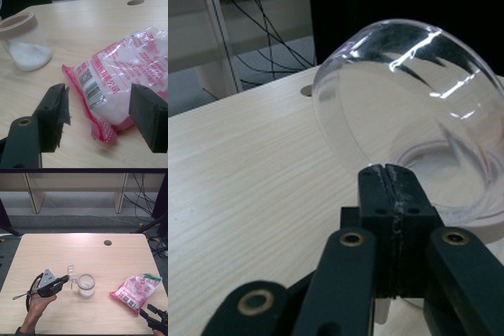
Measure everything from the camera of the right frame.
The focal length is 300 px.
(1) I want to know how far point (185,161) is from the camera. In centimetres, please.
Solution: 35.8
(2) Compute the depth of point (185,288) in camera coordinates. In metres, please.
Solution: 0.232
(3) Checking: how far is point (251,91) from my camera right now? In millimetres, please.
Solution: 498
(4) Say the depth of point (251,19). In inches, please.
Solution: 59.2
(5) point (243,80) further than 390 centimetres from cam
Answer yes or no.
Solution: No
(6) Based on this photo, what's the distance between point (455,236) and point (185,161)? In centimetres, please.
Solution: 34.8
